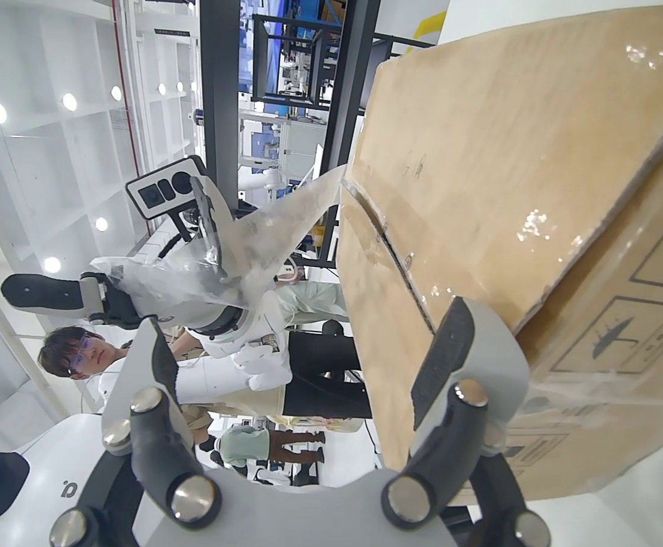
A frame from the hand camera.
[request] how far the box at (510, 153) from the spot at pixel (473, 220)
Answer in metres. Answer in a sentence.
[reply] Taking depth into account, the box at (510, 153) and the spot at pixel (473, 220) are 0.028 metres apart.
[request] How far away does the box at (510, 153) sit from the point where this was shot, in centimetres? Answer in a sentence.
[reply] Seen from the camera, the box at (510, 153) lies at a depth of 10.8 centimetres.
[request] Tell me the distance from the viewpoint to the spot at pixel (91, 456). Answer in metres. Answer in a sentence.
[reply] In camera coordinates, the spot at pixel (91, 456) has a depth of 0.353 metres.
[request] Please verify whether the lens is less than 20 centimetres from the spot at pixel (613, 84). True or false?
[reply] True.
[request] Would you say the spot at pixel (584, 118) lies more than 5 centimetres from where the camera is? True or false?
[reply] True.
